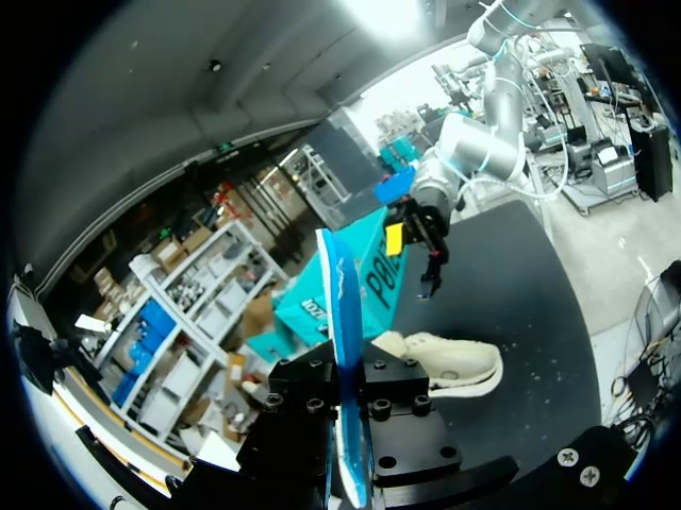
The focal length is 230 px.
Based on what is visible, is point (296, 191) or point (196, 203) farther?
point (296, 191)

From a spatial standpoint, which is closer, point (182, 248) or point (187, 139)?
point (182, 248)

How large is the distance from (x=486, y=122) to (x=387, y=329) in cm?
51.8

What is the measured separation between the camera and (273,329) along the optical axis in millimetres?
1567

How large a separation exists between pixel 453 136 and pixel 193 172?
340.8cm

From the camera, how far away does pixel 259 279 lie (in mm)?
2310

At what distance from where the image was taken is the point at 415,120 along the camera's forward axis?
16.713 ft

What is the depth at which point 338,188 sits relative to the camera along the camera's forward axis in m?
4.036

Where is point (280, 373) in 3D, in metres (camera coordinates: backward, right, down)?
(-0.083, -0.029, 0.046)

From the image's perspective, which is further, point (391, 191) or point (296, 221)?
point (296, 221)

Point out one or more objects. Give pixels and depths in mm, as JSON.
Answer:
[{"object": "insole", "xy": [342, 339], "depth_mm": 91}, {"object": "shoe", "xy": [441, 361], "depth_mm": 324}]

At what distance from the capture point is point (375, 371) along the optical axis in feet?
0.277

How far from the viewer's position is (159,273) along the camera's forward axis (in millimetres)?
1533

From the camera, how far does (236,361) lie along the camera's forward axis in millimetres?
1600

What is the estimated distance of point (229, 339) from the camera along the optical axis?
6.640 ft

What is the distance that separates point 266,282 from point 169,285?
1119 millimetres

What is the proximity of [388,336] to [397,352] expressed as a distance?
0.152 ft

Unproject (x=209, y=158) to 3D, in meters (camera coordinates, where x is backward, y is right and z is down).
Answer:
(-2.646, -2.150, -1.594)
